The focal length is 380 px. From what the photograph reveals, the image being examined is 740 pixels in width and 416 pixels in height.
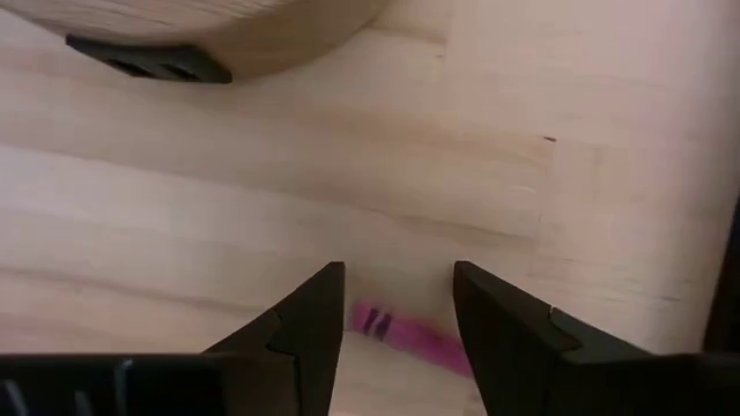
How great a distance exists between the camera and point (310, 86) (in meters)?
0.11

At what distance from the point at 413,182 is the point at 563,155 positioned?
0.04 m

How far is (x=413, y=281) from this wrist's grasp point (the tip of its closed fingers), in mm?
6

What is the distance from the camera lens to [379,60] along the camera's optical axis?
108mm

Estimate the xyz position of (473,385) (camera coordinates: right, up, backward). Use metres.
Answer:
(0.033, -0.054, -0.116)

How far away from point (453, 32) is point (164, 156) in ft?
0.30

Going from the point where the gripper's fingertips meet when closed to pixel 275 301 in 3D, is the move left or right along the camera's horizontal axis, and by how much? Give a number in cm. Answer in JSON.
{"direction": "left", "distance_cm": 3.8}

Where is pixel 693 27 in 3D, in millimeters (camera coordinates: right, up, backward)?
(93, 52, -106)

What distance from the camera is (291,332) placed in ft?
0.21

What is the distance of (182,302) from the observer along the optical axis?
11.5 centimetres

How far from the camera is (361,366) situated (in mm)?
116

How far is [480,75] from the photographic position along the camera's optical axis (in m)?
0.11

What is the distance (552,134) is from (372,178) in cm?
5.4

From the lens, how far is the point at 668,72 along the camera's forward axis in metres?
0.11

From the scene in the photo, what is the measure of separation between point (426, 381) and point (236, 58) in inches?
4.19

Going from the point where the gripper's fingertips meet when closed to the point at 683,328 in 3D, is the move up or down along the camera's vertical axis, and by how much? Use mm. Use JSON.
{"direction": "down", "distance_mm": 17}

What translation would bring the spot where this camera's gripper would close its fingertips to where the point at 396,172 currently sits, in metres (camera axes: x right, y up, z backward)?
(-0.002, 0.030, -0.002)

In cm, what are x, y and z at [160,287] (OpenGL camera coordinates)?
(-6.4, -2.3, -11.5)

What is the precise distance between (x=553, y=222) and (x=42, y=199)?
0.15m

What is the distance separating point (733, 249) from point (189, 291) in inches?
6.42

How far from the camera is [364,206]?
0.11 meters

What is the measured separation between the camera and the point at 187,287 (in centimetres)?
11.4
